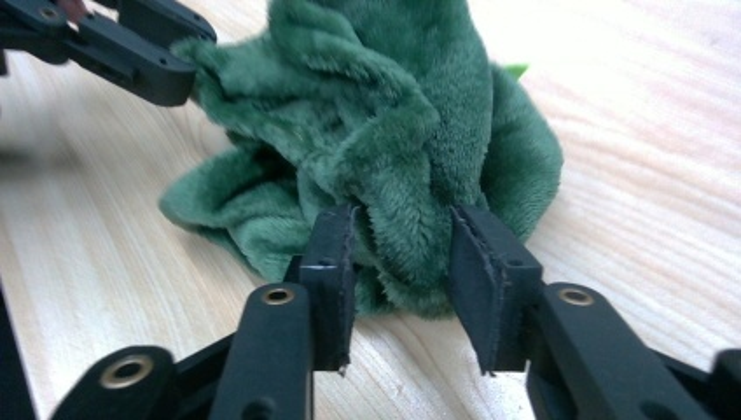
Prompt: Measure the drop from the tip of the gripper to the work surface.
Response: 4.6 cm

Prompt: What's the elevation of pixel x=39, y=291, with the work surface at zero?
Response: 0.0 cm

